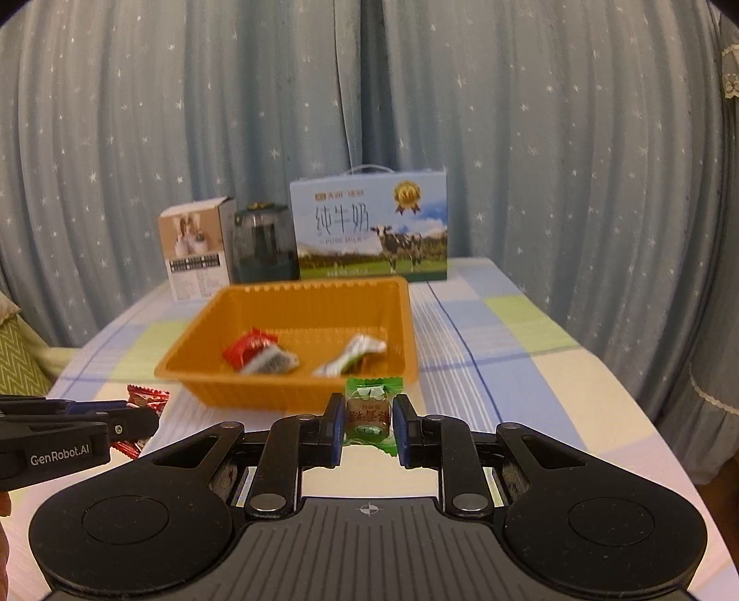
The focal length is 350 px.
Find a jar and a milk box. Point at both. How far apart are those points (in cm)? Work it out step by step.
Jar: at (264, 244), depth ~ 60.4 cm
Milk box: at (369, 227), depth ~ 59.5 cm
Difference in the image plane ~ 19.5 cm
Depth difference = 60.4 - 59.5 = 0.9 cm
Straight-line distance = sqrt(difference in the image plane**2 + depth difference**2) = sqrt(19.5**2 + 0.9**2) = 19.5 cm
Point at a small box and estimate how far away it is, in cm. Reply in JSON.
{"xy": [196, 247], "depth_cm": 58.8}
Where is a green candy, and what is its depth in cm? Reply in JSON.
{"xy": [368, 411], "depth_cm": 12.9}
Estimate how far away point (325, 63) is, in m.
0.58
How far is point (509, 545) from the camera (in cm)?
4.4
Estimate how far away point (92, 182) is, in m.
0.68
